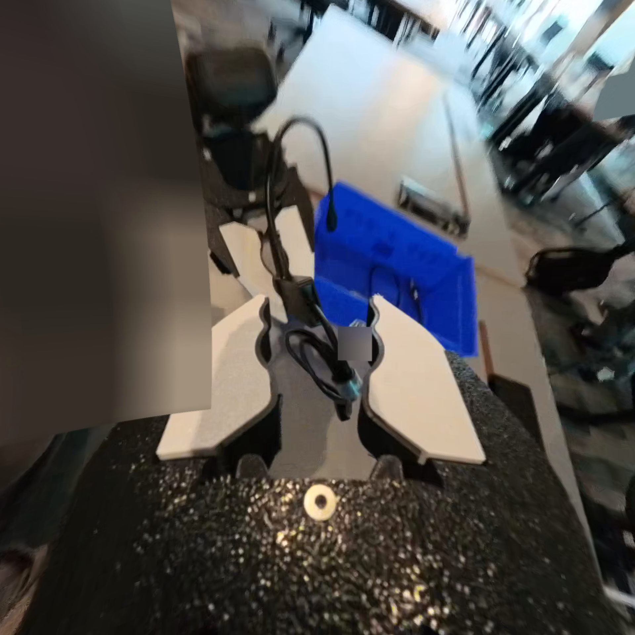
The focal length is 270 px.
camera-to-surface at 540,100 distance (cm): 290.6
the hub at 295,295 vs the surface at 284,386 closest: hub at 295,295
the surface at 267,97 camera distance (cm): 13.8
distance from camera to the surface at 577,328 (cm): 199.6
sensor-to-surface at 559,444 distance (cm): 49.9
